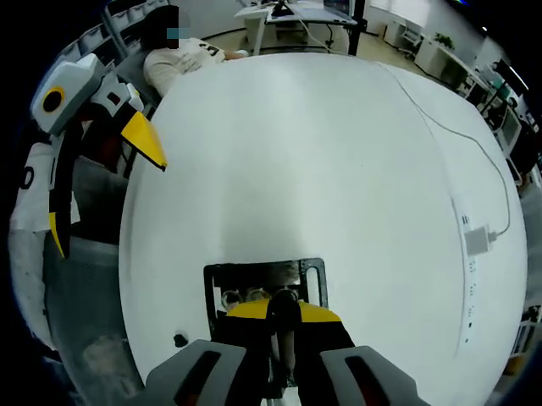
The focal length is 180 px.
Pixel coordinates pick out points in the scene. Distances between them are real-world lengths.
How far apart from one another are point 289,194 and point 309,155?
65 mm

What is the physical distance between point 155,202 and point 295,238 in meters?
0.212

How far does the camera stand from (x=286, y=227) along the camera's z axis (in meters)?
0.205

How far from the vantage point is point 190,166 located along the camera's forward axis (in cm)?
23.8

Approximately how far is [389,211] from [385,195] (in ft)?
0.070

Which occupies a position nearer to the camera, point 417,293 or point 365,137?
point 417,293

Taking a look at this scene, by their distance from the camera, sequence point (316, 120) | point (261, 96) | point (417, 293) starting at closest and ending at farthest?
point (417, 293) < point (316, 120) < point (261, 96)

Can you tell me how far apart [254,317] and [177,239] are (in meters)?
0.177

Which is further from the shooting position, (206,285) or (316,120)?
(316,120)

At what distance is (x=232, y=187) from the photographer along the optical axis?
0.731ft

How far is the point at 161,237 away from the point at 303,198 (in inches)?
7.83

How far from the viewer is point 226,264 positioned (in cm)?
19.3

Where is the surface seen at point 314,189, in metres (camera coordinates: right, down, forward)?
(0.043, -0.031, 0.216)

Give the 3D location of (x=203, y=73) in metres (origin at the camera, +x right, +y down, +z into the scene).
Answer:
(-0.197, -0.370, 0.327)

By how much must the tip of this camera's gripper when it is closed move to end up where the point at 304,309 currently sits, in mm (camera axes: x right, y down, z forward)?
(10, -9, -35)

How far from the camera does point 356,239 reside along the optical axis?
19.6 centimetres

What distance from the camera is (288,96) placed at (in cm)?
26.9

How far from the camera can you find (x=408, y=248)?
0.187 meters

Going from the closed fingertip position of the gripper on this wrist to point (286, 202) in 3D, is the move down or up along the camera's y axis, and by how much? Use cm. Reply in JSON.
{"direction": "up", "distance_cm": 7.7}

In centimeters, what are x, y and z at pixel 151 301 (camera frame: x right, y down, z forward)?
(-18.1, 12.2, 18.4)

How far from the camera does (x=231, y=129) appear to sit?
0.252 m

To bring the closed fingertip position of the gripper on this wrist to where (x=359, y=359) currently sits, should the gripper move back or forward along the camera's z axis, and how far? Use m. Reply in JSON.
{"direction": "back", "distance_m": 0.081}

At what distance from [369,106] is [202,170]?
310 millimetres

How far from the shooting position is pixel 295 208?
210 mm

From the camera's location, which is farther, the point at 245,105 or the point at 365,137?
the point at 245,105

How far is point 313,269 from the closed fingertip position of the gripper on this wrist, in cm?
7.1

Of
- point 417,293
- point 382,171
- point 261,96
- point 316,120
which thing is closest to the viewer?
point 417,293
